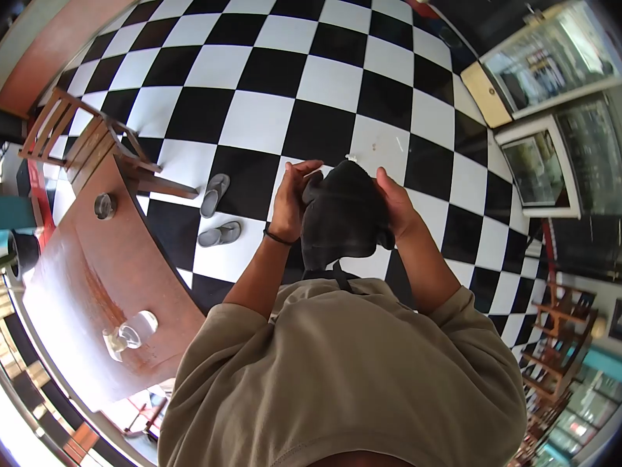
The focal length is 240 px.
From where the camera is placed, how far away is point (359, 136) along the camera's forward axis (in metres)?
1.399

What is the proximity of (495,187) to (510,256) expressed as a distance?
27.33 inches

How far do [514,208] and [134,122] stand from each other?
10.616ft

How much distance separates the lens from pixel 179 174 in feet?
4.230

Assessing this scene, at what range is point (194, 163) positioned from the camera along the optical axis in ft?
4.263

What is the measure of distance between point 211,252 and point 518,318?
298.5cm

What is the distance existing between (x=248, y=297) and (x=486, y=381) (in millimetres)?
353

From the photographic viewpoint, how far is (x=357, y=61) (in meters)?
1.341

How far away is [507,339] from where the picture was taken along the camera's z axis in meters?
1.712

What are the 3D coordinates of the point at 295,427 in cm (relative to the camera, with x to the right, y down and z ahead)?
(-1.1, 16.5, 15.4)

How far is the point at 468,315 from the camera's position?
30.8cm

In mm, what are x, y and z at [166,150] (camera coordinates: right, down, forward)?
(-928, -535, 1279)

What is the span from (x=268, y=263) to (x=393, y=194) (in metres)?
0.222

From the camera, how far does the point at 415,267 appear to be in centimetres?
35.7

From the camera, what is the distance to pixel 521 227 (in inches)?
66.45

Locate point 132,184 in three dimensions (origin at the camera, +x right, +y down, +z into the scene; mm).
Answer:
(-560, -155, 587)

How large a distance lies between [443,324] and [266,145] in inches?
51.35

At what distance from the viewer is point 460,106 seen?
1490 millimetres
